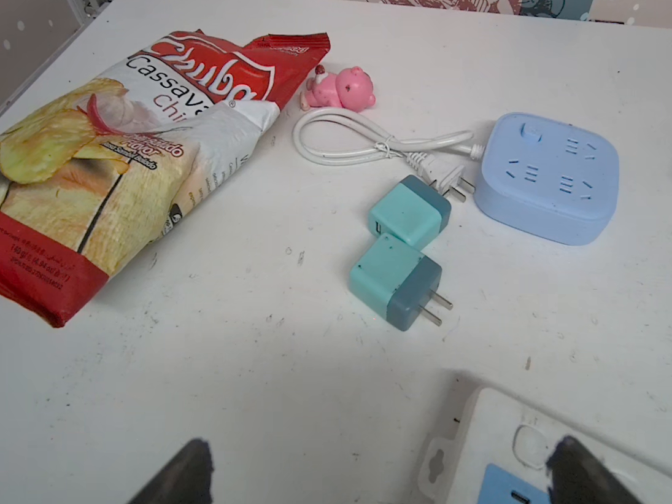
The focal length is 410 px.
Asked to hand over the right-hand one of the two as seen in the picture, which would you give, the power strip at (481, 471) or the pink toy?
a: the pink toy
b: the power strip
Answer:
b
Were the two exactly the same model, which would appear bigger in this gripper's view, the power strip or the pink toy?
a: the pink toy
b: the power strip
Answer:
b
If the power strip is towed to the right on screen, is it being pulled toward the pink toy?
a: no
b: yes
Answer:
a
If they were exactly equal in size, which would fill less of the frame: the plug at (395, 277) or the pink toy?
a: the pink toy
b: the plug
Answer:
a
